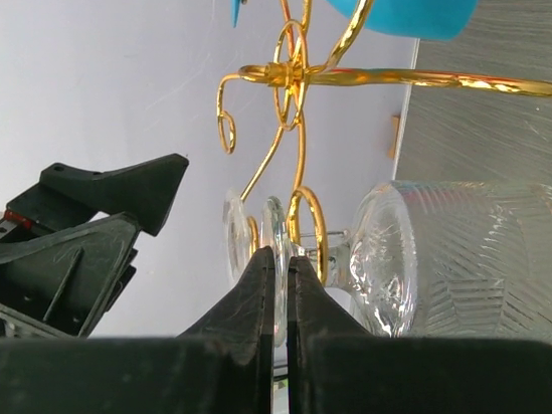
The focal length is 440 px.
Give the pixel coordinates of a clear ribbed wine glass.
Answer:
(478, 261)

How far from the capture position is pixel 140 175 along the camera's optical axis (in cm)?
33.1

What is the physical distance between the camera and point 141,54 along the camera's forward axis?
0.621m

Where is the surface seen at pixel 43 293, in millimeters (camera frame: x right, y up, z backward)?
(-138, -52, -262)

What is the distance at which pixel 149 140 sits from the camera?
26.50 inches

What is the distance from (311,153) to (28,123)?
0.433 m

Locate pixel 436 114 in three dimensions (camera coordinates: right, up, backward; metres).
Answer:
(0.230, 0.133, -0.610)

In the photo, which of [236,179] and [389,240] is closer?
[389,240]

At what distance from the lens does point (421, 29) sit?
31.0 cm

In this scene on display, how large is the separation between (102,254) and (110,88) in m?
0.439

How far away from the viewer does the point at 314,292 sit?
0.329 feet

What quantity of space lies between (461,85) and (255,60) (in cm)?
46.0

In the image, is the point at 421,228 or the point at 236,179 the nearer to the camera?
the point at 421,228

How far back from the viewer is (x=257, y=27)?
0.652 m

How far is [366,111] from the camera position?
76.1 cm

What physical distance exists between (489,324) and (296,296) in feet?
0.264

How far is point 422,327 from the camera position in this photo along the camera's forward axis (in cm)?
13.9

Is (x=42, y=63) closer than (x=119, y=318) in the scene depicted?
Yes
